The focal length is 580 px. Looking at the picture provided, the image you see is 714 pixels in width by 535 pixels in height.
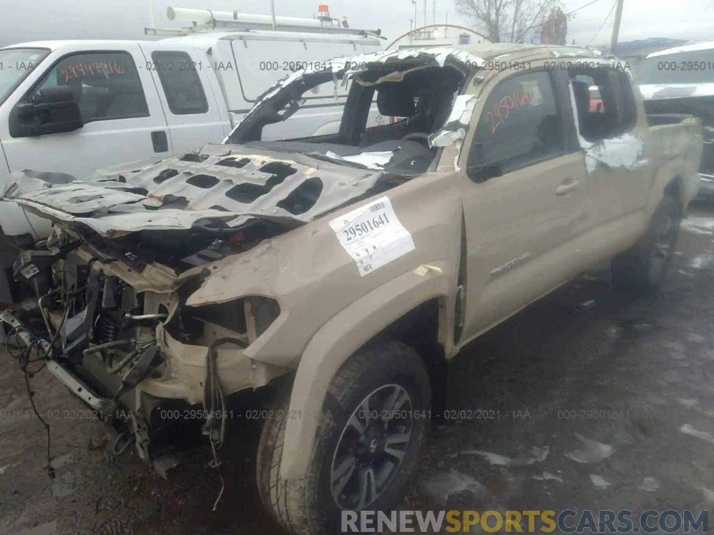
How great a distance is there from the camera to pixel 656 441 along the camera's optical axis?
2.93 meters

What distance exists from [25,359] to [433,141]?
6.59 ft

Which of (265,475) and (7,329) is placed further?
(7,329)

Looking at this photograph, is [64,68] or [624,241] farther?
[64,68]

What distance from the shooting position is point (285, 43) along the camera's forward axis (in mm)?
6354

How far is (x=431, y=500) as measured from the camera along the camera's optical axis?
257 cm

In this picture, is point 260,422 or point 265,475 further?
point 260,422

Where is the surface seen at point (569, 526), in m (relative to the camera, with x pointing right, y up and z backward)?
(0.90, -1.09, -2.43)

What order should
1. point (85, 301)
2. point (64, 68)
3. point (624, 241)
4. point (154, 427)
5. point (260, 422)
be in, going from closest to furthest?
point (154, 427) → point (85, 301) → point (260, 422) → point (624, 241) → point (64, 68)

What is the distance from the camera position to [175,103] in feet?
17.4

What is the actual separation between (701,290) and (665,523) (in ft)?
9.74

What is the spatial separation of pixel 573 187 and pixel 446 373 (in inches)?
52.2

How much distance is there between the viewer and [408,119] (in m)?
3.79

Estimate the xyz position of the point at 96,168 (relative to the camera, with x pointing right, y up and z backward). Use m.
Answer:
(-2.17, 0.82, -4.79)

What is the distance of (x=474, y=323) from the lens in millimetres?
2758

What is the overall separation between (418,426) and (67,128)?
12.0 ft

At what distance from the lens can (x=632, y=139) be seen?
3.75m

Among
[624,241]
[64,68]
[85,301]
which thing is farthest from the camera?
[64,68]

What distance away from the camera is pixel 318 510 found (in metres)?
2.04

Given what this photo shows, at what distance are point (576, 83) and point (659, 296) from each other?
216 cm

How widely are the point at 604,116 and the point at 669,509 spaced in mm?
2360

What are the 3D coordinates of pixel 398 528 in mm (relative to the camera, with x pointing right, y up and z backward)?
(178, -1107, -2435)

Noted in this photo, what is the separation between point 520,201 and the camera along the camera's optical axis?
9.35 feet
